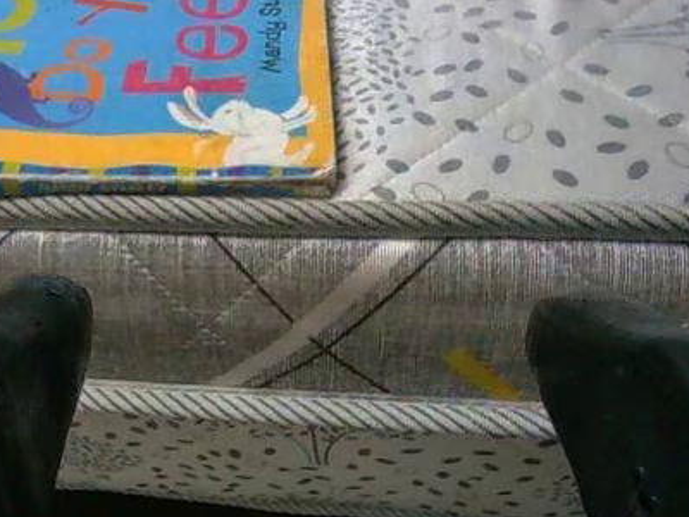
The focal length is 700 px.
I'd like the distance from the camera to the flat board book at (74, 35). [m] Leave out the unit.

0.259

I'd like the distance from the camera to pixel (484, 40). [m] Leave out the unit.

0.273

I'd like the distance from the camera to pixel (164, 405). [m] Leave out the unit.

0.249

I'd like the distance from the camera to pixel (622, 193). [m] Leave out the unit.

0.227

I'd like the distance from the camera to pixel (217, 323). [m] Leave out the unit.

0.233

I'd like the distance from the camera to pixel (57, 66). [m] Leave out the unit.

0.248

